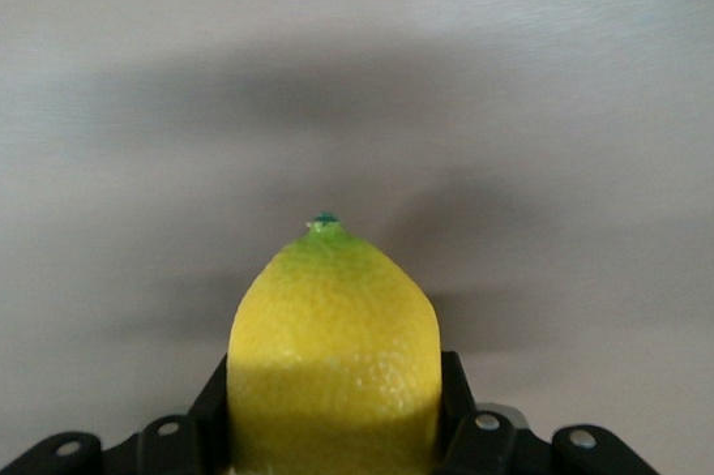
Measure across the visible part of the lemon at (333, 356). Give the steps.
Actual size ~ 5.4 cm
Edge pixels: (227, 356), (439, 356)
Size in pixels = 439 - 227 = 212 px
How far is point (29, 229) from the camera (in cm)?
20.4
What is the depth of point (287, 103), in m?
0.180
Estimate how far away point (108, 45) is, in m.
0.181
